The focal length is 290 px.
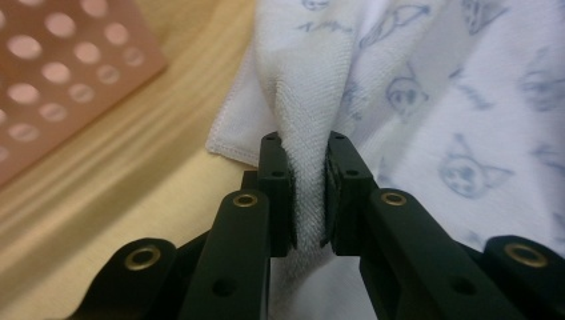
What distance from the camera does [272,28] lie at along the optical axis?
0.132 m

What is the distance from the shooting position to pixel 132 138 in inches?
6.01

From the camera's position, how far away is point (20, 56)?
0.361ft

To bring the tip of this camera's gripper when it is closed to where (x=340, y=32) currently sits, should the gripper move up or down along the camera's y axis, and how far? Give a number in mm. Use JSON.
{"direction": "up", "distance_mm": 56}

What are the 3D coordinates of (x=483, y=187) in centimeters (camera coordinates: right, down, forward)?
(8.8, 1.2, 12.6)

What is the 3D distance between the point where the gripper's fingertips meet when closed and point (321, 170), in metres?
0.014

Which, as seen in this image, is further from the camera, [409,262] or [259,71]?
[259,71]

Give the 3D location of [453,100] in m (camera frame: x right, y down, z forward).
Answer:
(0.087, -0.030, 0.146)

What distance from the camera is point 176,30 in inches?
7.02

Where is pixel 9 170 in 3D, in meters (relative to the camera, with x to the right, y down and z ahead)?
(-0.134, 0.005, 0.141)

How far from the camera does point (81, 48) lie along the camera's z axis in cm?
12.4

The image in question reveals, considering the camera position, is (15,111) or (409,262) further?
(15,111)

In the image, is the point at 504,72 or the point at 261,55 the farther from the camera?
the point at 504,72

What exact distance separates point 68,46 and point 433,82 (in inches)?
6.64

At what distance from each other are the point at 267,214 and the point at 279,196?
0.038ft

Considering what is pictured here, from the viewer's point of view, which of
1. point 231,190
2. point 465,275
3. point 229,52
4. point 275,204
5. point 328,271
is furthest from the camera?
point 229,52

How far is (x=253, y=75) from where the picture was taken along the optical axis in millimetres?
149

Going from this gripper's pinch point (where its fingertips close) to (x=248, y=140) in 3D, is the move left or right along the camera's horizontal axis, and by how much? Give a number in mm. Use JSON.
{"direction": "left", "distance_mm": 26}

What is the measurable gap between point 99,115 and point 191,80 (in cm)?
5.2

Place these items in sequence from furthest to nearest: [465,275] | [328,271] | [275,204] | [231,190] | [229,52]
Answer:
[229,52] > [231,190] > [328,271] > [275,204] > [465,275]

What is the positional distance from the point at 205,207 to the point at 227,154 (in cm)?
2.7

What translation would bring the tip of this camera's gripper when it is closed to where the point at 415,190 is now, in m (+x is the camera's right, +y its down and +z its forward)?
(0.048, 0.011, 0.014)

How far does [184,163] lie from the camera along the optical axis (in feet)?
0.480

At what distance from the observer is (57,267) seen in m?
0.130

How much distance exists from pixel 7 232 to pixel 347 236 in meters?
0.159

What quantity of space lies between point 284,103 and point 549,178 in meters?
0.124

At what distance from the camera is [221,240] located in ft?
0.200
